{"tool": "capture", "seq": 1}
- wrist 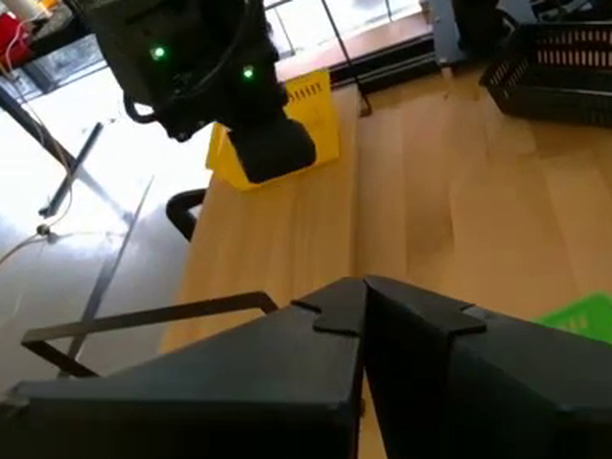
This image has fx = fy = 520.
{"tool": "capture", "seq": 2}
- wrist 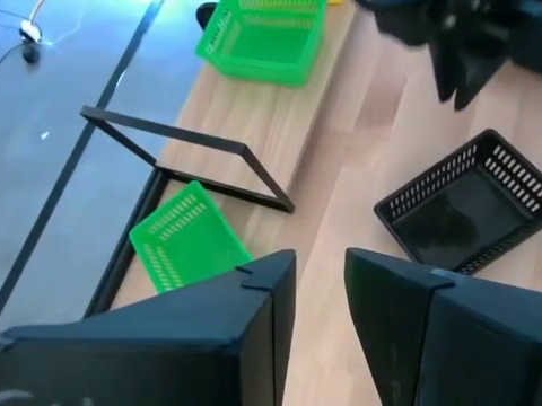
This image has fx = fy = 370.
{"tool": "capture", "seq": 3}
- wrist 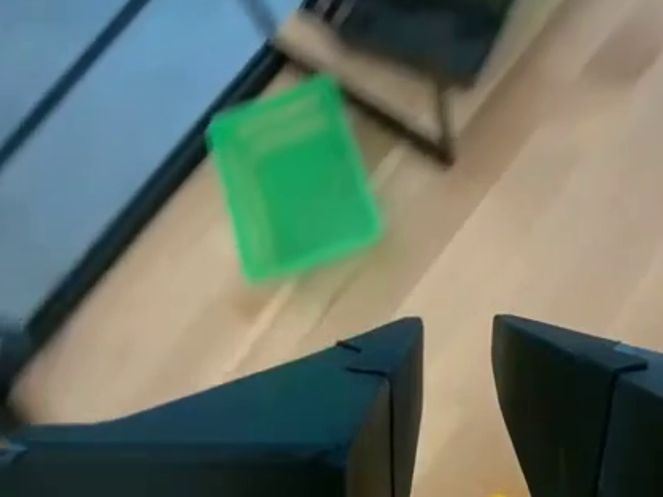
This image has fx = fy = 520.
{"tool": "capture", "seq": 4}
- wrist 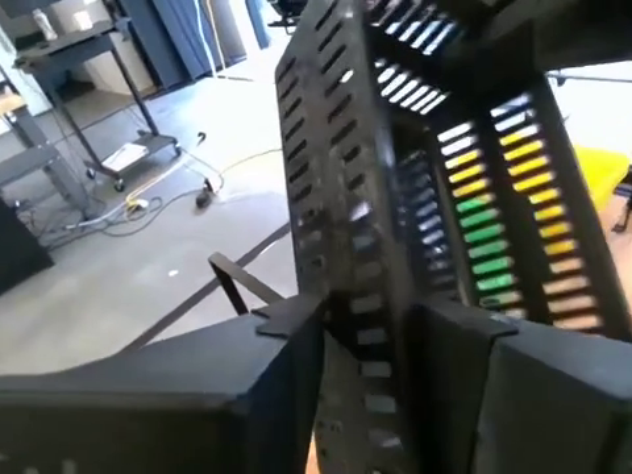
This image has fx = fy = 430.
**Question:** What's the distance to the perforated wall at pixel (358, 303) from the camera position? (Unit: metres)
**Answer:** 0.10 meters

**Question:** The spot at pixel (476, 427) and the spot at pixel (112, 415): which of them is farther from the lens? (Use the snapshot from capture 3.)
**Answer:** The spot at pixel (112, 415)

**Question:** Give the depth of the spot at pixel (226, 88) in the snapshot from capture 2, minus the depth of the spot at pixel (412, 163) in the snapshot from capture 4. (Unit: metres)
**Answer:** 0.32 meters

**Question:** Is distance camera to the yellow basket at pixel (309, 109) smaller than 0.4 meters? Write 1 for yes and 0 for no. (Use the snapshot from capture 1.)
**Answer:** 0

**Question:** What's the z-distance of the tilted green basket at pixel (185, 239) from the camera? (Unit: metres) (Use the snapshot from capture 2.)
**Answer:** 0.50 meters

